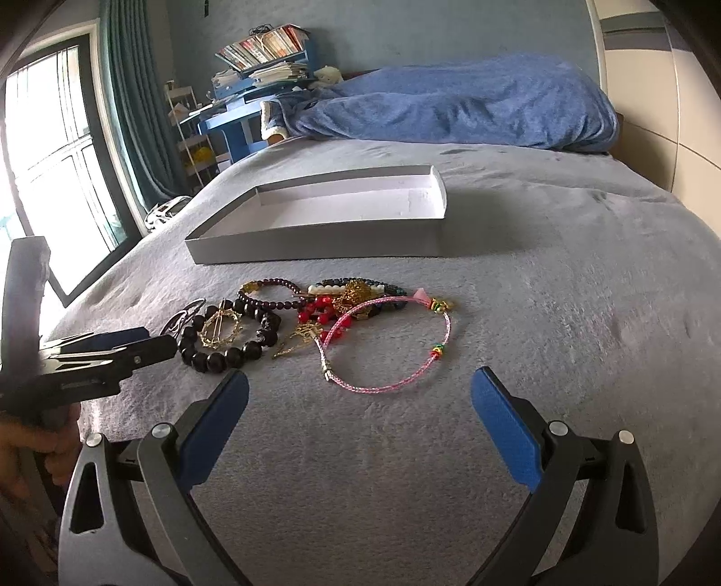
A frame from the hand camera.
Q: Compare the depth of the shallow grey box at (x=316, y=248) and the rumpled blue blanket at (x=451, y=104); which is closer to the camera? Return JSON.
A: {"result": "shallow grey box"}
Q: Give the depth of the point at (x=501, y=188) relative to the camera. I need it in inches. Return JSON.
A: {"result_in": 14.4}
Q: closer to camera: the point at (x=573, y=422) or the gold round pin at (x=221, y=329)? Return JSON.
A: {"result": "point at (x=573, y=422)"}
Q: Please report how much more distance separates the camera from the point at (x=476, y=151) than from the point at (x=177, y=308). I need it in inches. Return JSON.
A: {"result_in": 13.1}
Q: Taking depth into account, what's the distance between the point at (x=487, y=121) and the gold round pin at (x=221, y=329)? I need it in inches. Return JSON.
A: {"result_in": 38.1}
